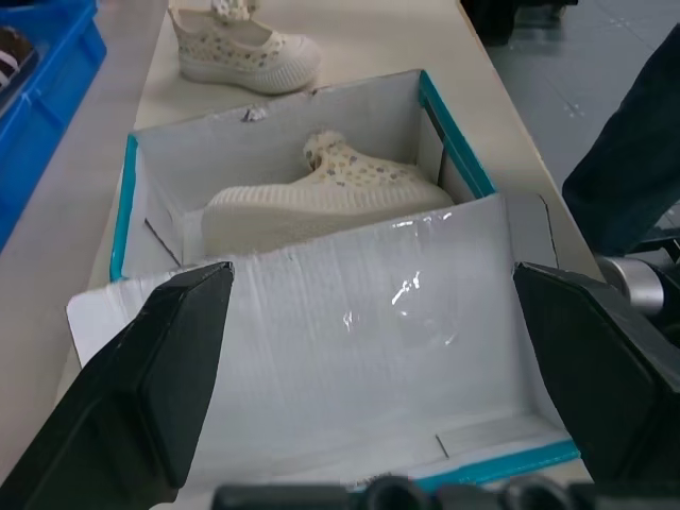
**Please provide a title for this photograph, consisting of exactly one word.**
Footwear

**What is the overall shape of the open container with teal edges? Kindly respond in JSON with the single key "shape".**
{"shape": "rectangular"}

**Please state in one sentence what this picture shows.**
The picture shows an open white box with teal edges holding a cream-coloured spotted shoe, with a similar shoe on the table behind it, a blue bin to the left, and dark gripper fingers in the foreground.

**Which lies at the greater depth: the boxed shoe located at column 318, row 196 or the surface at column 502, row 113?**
the surface at column 502, row 113

